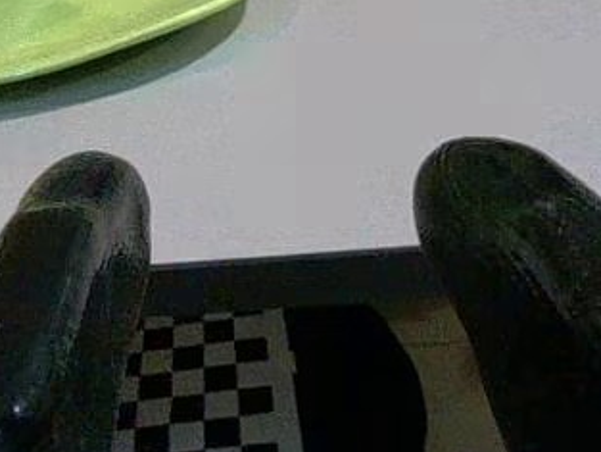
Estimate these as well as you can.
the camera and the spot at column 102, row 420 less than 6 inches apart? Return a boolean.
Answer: true
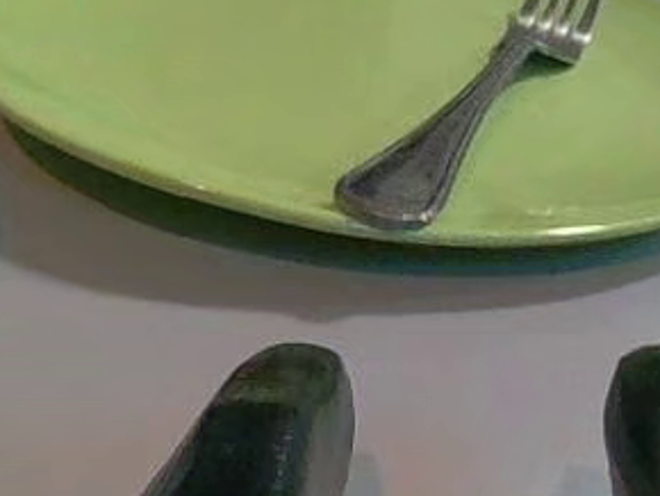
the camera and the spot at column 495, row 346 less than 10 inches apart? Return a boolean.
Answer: true
